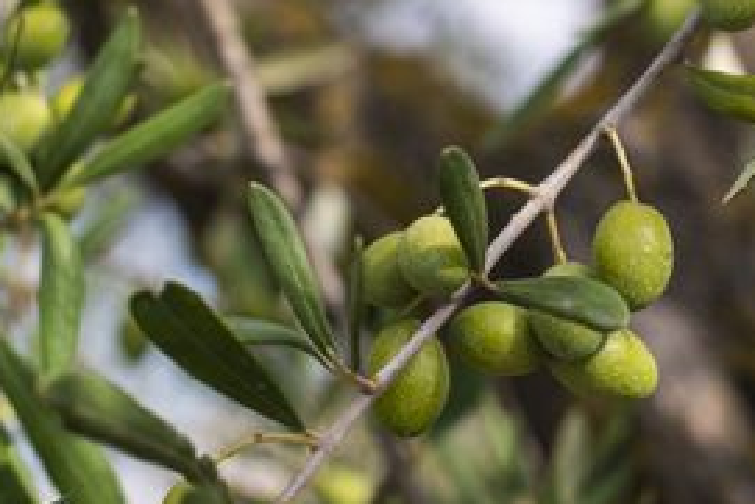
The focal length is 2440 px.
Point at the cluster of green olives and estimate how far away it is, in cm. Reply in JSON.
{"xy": [505, 321], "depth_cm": 42.9}
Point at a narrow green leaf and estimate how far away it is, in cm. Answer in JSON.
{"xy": [65, 455], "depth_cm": 41.5}
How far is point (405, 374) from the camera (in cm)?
42.2
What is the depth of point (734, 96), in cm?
43.1
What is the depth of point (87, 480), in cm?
41.7
